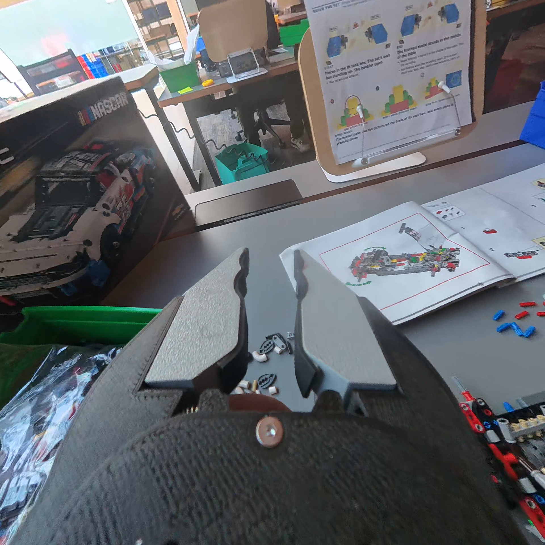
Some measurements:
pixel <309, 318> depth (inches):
3.3
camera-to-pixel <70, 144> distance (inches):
13.3
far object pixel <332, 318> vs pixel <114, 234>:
pixel <114, 234>
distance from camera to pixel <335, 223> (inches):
17.5
